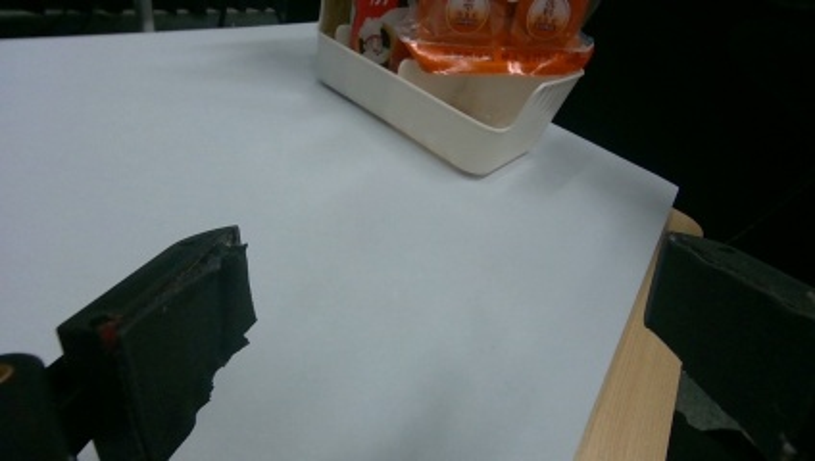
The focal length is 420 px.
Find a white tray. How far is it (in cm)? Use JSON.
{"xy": [496, 131], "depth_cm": 32.9}
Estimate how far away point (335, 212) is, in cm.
28.3
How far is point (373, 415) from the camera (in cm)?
18.5
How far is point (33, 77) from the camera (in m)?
0.31
